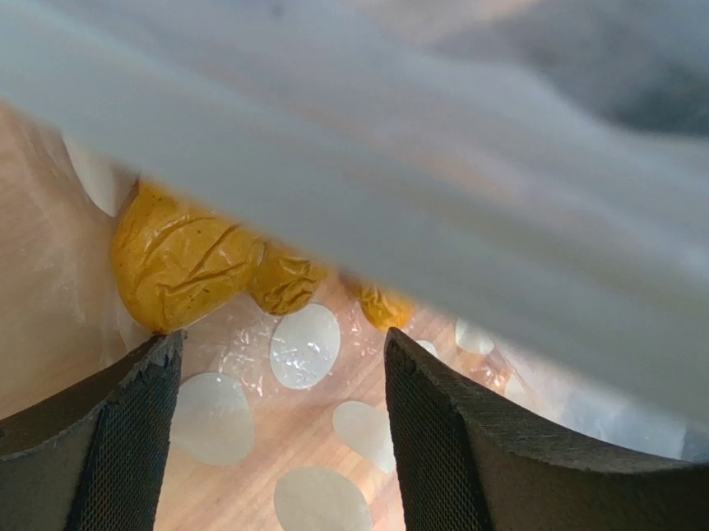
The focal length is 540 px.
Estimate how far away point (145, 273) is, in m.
0.127
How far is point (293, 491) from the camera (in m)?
0.185
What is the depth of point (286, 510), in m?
0.184
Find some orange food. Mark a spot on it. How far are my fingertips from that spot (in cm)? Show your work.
Where the fingertips would meet: at (281, 342), depth ≈ 14.9 cm
Orange food: at (289, 278), depth ≈ 15.0 cm
Ahead = object depth − fingertip depth = 15.0 − 14.9 = 0.1 cm
Right of the fingertips ≈ 0.2 cm
Down from the fingertips ≈ -1.8 cm
Distance = √(ahead² + right² + down²) = √(0.1² + 0.2² + (-1.8)²) = 1.8 cm
